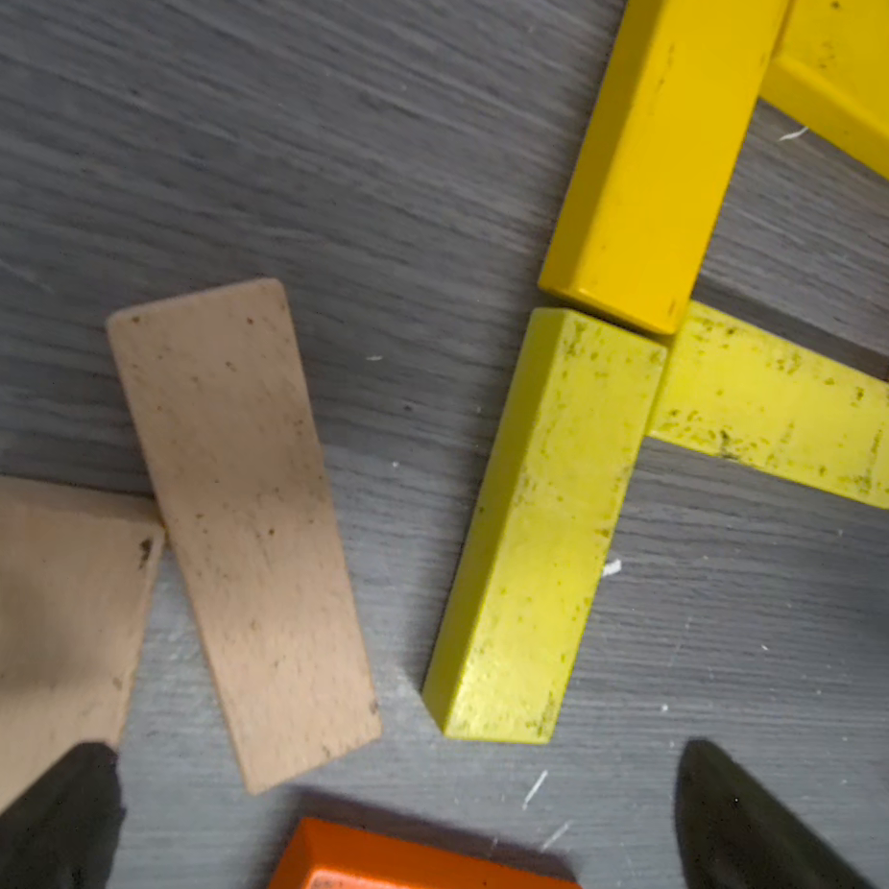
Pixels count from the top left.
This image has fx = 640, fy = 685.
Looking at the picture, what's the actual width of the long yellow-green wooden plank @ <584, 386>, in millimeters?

30 mm

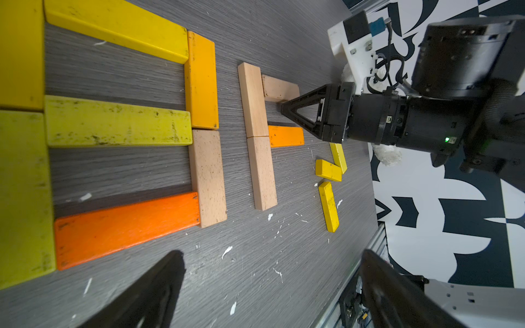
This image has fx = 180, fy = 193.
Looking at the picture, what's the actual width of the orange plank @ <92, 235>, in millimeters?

29 mm

